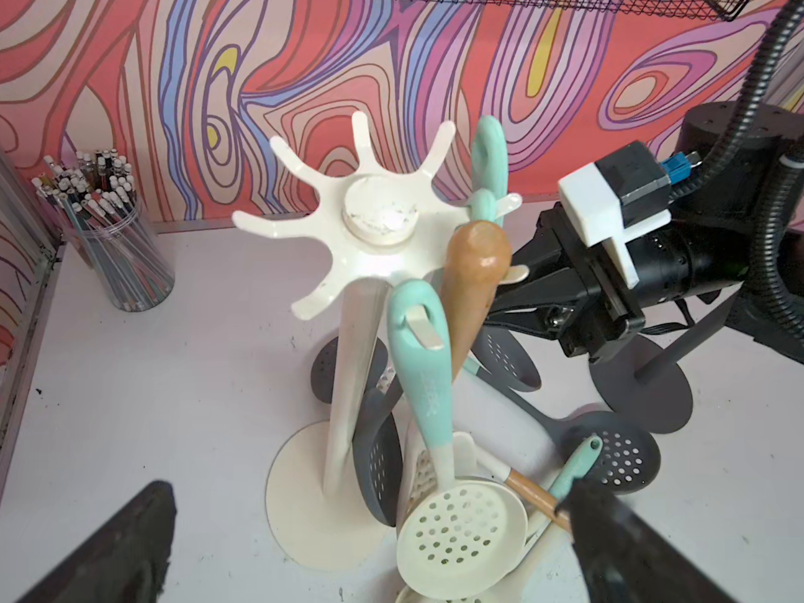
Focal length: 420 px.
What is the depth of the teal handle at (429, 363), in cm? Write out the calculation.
Real size ≈ 1.8 cm
Edge pixels: (395, 368), (451, 360)
Size in pixels = sqrt((451 - 395)^2 + (368 - 360)^2) = 57 px
Depth = focal length * real size / size in pixels = 420 * 1.8 / 57 = 13.3 cm
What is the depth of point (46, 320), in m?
0.53
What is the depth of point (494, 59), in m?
0.59
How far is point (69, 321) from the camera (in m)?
0.53
